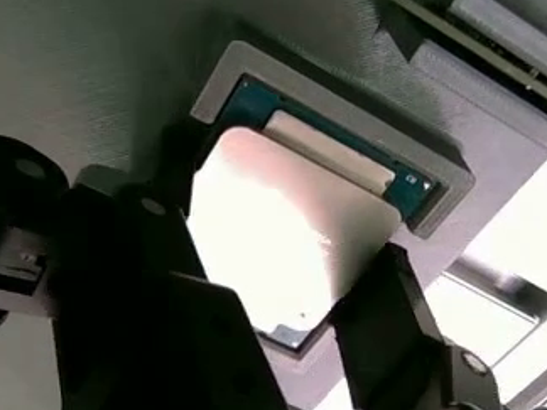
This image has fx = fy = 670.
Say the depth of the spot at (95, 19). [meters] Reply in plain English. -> 0.132 m.
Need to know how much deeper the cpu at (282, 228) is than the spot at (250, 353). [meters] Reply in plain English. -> The cpu at (282, 228) is 0.054 m farther back.
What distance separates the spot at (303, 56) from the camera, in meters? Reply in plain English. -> The spot at (303, 56) sits about 0.138 m away.
